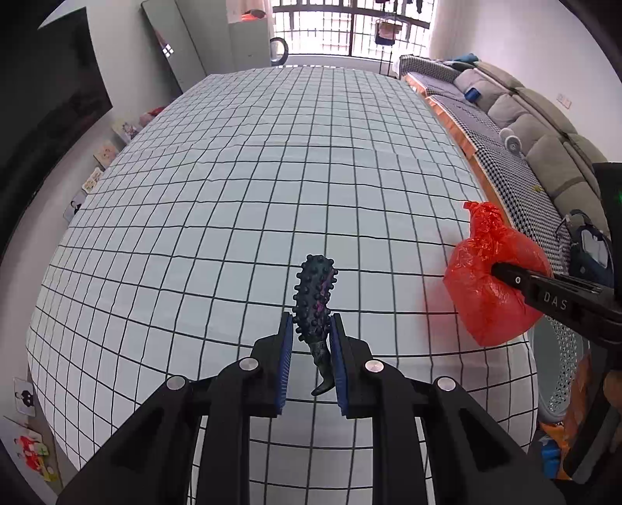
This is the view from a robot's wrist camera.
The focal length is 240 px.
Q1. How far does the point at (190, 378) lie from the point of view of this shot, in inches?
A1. Roughly 7.8 inches.

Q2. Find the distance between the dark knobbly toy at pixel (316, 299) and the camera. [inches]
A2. Roughly 4.7 inches.

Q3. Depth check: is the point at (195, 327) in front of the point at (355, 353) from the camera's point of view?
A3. No.

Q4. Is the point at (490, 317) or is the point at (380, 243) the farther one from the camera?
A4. The point at (380, 243).

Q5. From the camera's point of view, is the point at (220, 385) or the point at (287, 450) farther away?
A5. The point at (287, 450).

